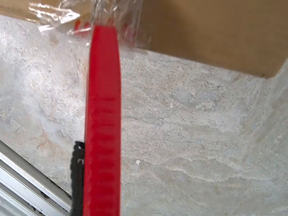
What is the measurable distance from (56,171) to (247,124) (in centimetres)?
23.5

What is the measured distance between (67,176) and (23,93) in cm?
11.8

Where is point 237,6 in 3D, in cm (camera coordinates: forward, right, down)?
(13.7, 4.4, -4.7)

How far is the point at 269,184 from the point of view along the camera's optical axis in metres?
0.35

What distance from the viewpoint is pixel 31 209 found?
1.059 feet

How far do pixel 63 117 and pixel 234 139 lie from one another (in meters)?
0.20

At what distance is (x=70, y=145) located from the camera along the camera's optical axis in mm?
290

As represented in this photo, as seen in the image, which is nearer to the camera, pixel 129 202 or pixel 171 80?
pixel 171 80

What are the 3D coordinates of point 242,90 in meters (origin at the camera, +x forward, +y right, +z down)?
(0.292, 0.100, -0.016)

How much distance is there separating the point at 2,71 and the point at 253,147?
0.30m

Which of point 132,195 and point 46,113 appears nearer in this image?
point 46,113

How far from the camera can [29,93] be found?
0.844 feet

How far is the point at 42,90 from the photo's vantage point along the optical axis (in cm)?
25.8

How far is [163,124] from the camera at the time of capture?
0.30 metres

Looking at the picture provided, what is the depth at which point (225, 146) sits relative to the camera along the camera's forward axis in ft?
1.05

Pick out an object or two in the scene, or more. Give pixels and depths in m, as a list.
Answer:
- cutter (102,147): 0.071 m

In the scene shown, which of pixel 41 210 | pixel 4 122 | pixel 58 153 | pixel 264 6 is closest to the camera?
pixel 264 6

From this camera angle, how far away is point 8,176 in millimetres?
293
